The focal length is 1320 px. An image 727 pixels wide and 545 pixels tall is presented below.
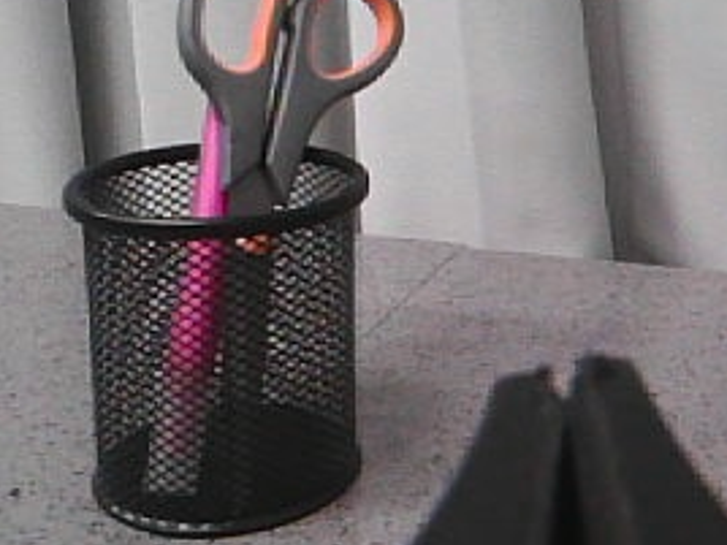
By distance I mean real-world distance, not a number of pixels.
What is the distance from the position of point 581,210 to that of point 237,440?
27.5 centimetres

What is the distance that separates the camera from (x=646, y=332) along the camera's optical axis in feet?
1.775

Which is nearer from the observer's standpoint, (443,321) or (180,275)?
(180,275)

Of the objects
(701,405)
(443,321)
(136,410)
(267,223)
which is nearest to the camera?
(267,223)

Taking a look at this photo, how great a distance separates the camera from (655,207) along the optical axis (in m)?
0.652

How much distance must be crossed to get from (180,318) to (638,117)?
1.034ft

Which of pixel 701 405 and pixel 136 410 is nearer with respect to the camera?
pixel 136 410

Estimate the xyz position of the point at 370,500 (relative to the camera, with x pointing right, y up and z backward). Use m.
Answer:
(0.003, -0.069, -0.426)

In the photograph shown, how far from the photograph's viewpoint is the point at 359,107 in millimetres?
664

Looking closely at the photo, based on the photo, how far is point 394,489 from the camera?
1.413 ft

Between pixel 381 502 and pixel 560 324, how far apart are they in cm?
15.8

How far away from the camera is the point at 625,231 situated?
659 millimetres

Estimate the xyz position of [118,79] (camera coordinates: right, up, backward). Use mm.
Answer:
(-130, 104, -735)

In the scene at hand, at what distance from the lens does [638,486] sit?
90mm

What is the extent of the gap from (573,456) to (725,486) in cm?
34.5

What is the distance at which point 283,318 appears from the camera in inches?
15.91

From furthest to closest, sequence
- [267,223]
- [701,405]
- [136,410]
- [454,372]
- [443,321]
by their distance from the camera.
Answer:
[443,321] > [454,372] > [701,405] > [136,410] > [267,223]

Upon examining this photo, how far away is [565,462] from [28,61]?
66.4cm

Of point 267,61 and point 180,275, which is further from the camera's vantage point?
point 267,61

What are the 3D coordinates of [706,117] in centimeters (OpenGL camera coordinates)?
(16.5, 7.3, -62.6)

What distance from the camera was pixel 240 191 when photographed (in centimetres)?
44.0

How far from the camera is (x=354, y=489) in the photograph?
432 mm

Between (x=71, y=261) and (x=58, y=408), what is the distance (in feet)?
0.519
